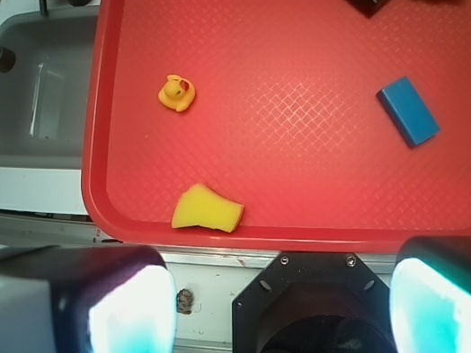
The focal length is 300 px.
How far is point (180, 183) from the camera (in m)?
0.287
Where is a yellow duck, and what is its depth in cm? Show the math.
Location: (176, 95)
Edges: (170, 108), (185, 78)
Size in the image = √((185 − 170)² + (108 − 78)²) = 34 px
True size ≈ 3.2 cm
Distance = focal length × true size ÷ size in the image = 300 × 3.2 ÷ 34 = 28.2 cm
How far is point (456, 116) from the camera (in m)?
0.285
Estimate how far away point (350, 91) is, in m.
0.290
